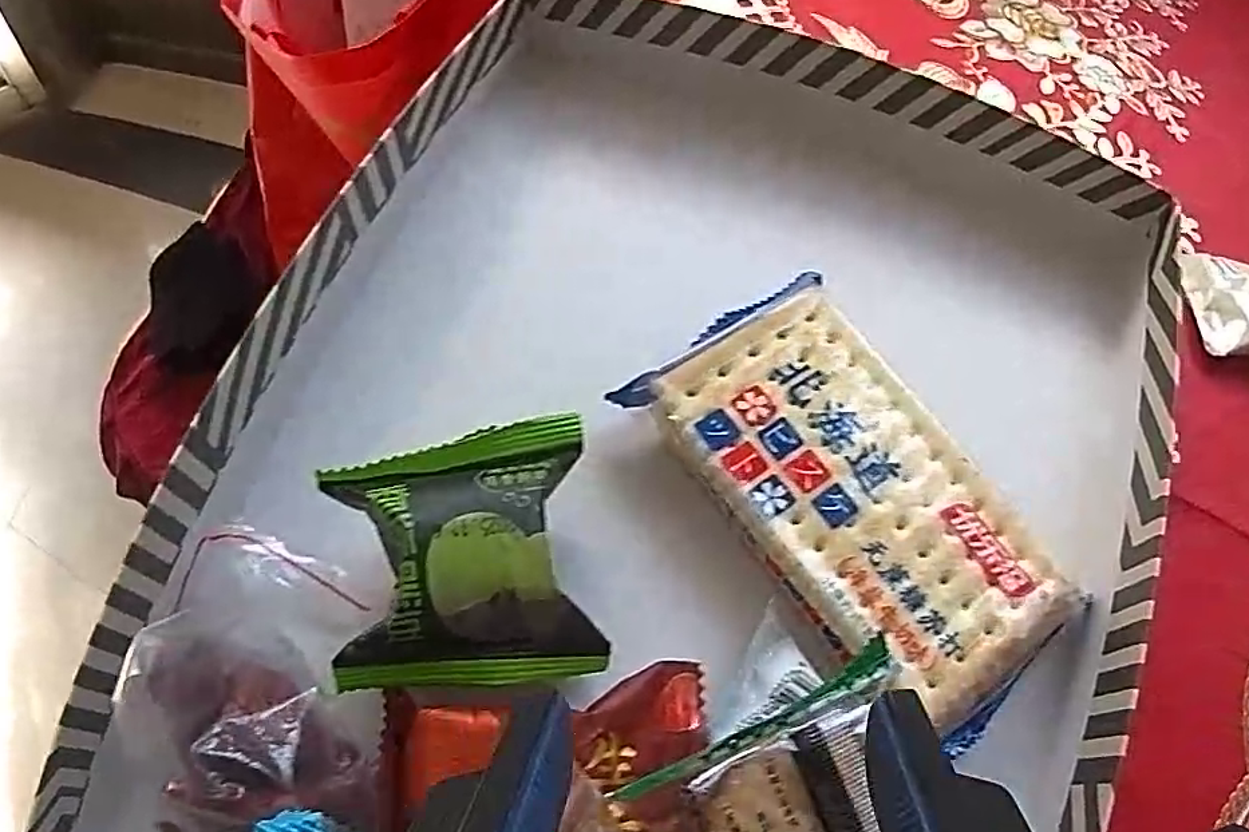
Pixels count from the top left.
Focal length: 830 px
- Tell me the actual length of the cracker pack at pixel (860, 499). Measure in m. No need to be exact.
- 0.11 meters
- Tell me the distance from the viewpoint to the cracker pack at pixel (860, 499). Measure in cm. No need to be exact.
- 19 centimeters
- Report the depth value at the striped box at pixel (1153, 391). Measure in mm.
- 206 millimeters
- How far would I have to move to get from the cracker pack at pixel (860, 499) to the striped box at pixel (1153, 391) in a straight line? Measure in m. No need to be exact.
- 0.10 meters
